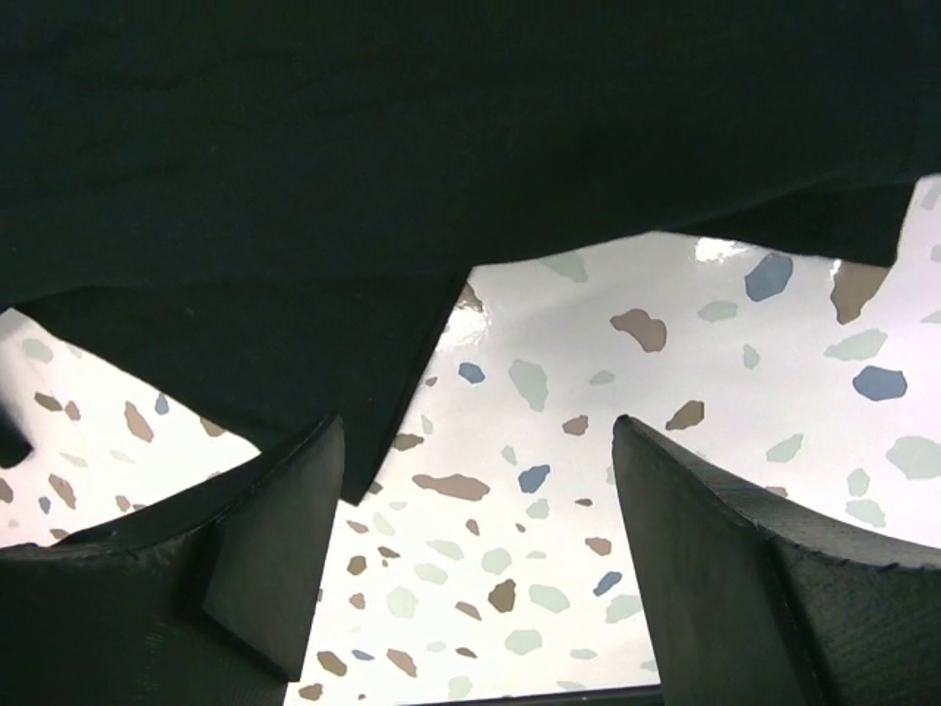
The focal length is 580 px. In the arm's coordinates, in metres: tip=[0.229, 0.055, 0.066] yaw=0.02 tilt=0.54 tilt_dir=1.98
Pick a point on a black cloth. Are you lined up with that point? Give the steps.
Black cloth: at (208, 155)
Where the gripper would land: (516, 351)
Error right in the image ≈ -0.105 m
Error up in the image ≈ 0.065 m
Image right, in the arm's axes = (cos(yaw), sin(yaw)) = (cos(0.02), sin(0.02)) = (1.000, 0.020)
Image up, in the arm's axes = (-sin(yaw), cos(yaw)) = (-0.020, 1.000)
Move = error right * image right + error up * image up = -0.105 * (1.000, 0.020) + 0.065 * (-0.020, 1.000) = (-0.106, 0.063) m
Goal = tip + move = (0.229, 0.055) + (-0.106, 0.063) = (0.123, 0.118) m
Distance to move = sqrt((-0.106)^2 + 0.063^2) = 0.123 m
Lined up (within 0.02 m)? 0.123 >= 0.02, so no
